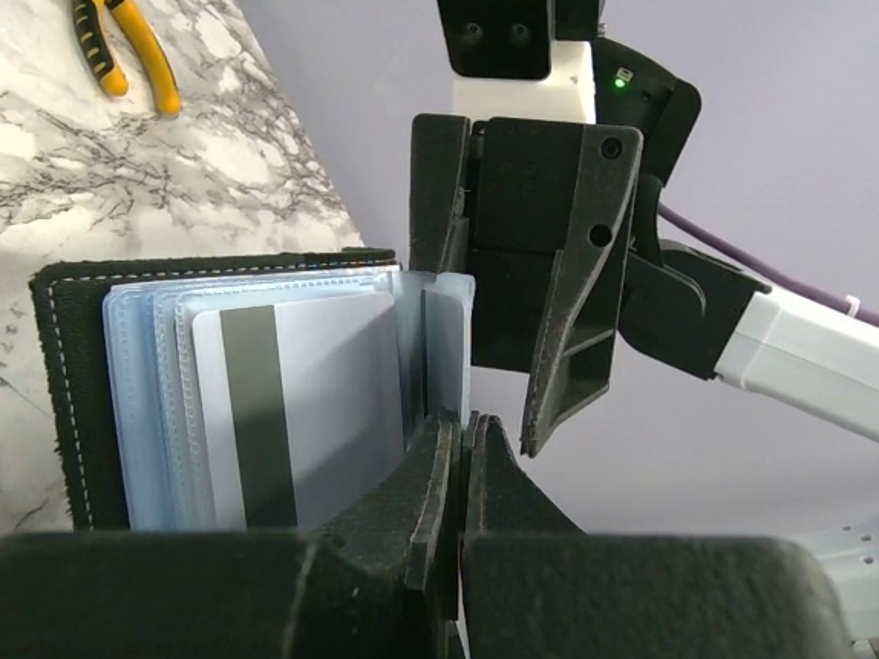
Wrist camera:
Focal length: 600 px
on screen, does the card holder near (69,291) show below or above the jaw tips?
Above.
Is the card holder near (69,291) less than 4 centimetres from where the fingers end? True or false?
False.
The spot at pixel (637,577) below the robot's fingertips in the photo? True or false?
True.
